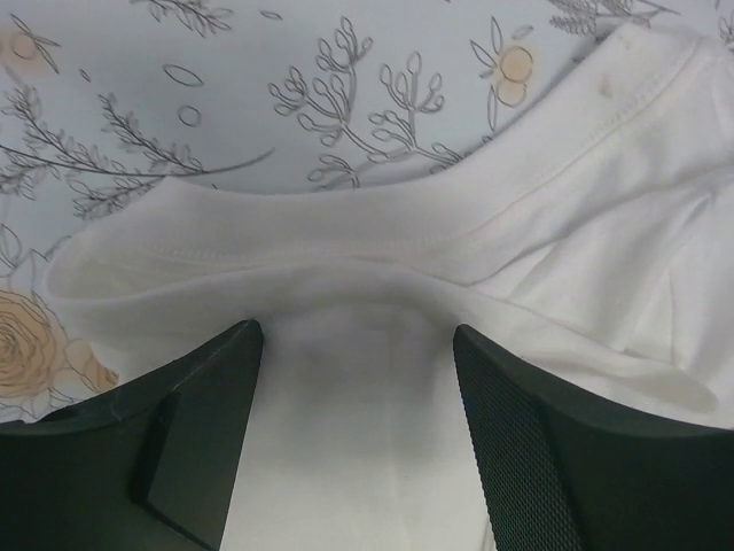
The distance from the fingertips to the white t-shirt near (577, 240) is 8 cm.
